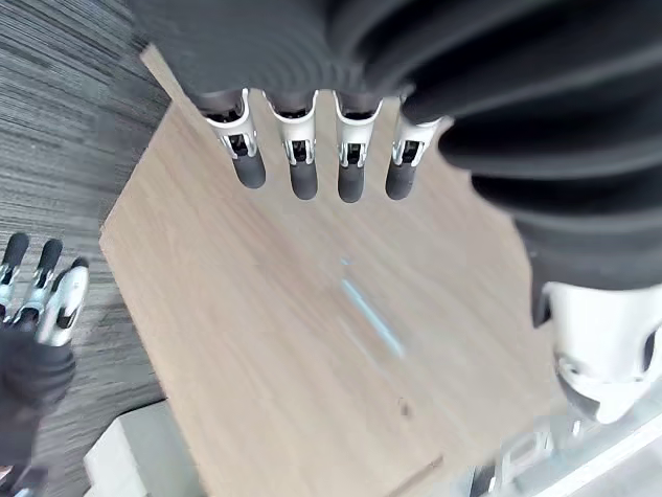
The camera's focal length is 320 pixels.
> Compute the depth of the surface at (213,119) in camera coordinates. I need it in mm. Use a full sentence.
The surface at (213,119) sits 118 mm from the camera.
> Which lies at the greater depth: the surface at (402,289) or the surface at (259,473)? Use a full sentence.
Comparing how far the surface at (402,289) and the surface at (259,473) are from the camera, the farther is the surface at (259,473).
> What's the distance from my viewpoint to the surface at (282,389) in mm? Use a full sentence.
The depth at the surface at (282,389) is 520 mm.
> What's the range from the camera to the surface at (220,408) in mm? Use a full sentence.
The range from the camera to the surface at (220,408) is 589 mm.
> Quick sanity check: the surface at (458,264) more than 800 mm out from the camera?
no
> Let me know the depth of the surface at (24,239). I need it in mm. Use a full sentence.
In camera coordinates, the surface at (24,239) has a depth of 280 mm.
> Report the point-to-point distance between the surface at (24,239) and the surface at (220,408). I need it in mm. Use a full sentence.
The distance of the surface at (24,239) from the surface at (220,408) is about 439 mm.
